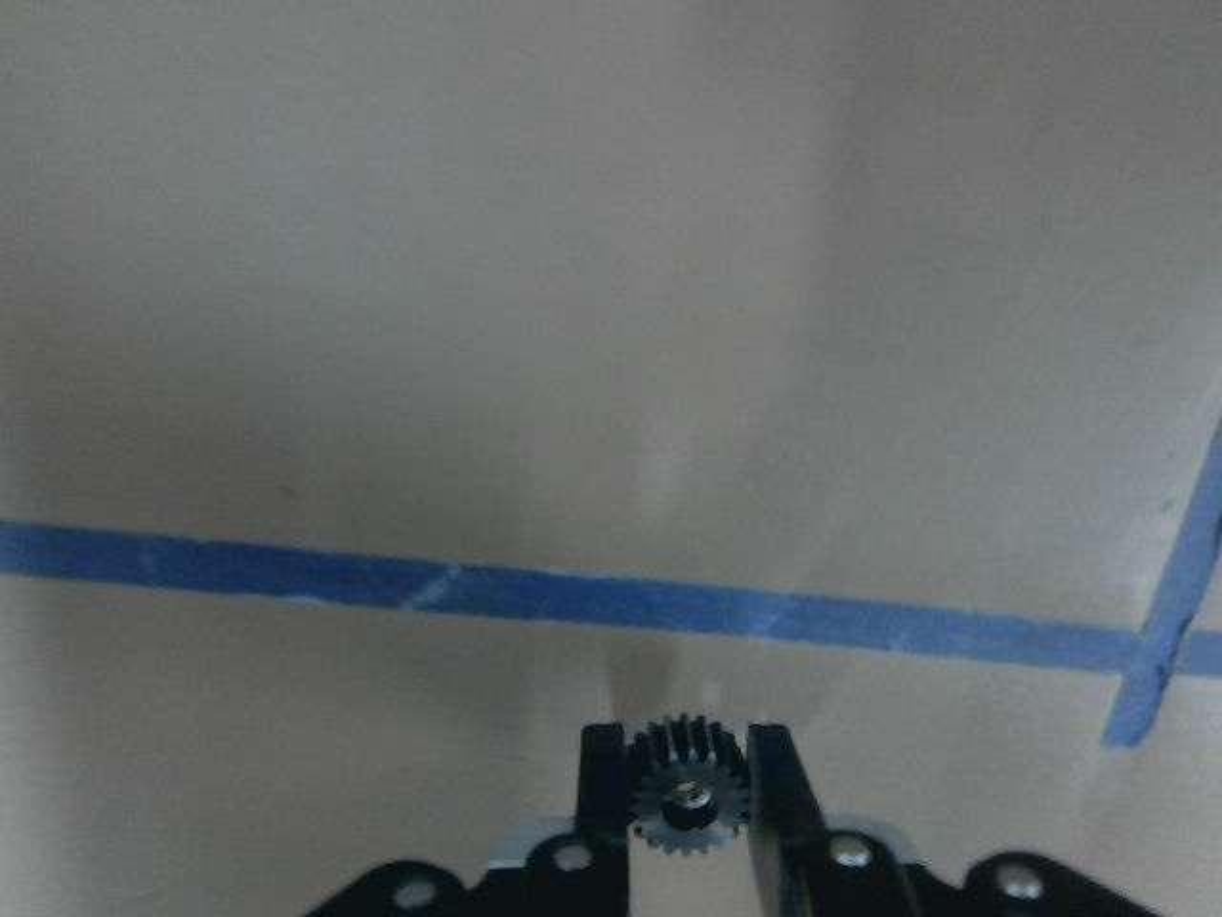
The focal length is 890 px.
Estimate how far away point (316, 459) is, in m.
0.146
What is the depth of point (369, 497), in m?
0.149
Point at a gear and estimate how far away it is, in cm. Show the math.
Position in the image: (690, 768)
Opposite edges: (681, 717), (695, 848)
Size in pixels = √((695 − 681)² + (848 − 717)²) = 132 px
Real size ≈ 2.2 cm
Depth = focal length × real size / size in pixels = 890 × 2.2 / 132 = 14.8 cm
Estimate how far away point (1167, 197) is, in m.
0.142
